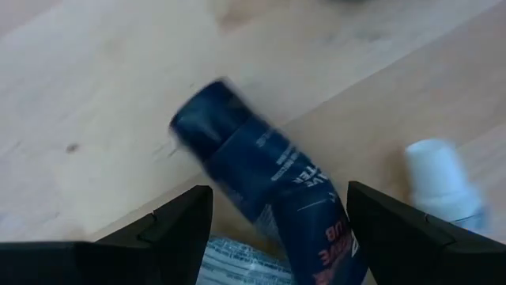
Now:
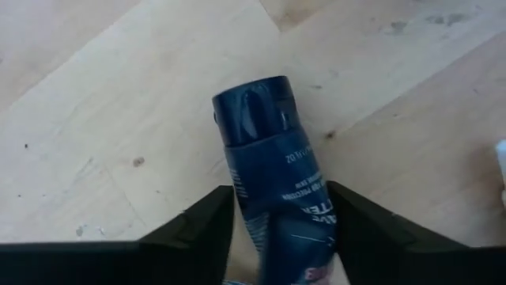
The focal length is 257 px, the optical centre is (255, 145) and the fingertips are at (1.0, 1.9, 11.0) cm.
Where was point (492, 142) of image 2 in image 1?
[405, 145]
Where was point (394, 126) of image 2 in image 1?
[329, 123]
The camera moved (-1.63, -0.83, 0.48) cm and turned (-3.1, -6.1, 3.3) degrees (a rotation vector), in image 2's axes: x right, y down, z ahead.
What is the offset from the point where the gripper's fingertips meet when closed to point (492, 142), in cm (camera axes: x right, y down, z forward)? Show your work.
Match in image 1: (405, 145)
Lens distortion: small
Corrected for the turn = (405, 145) rotated by (3.1, 6.1, -3.3) degrees = (444, 120)
Disparity in x = 444 − 492 = -48 px
Pixels from centre = 444 − 255 = 189 px
Depth = (focal length × move right − pixels from centre × move ahead) / disparity = (257 × (-1.63) − 189 × 0.48) / (-48) = (-418.91 − 90.72) / (-48) = -509.63 / (-48) = 10.6 cm
Right of the camera = (x − centre x) × depth / focal length = (492 − 255) × 10.6 / 257 = 9.8 cm
Down from the camera = (y − centre y) × depth / focal length = (142 − 145) × 10.6 / 257 = -0.1 cm
Offset = (right, down, depth) − fingertips = (9.8, -0.1, 10.6) − (1.0, 1.9, 11.0) = (8.8, -2.0, -0.4) cm
Is that point where the fingertips would close? no
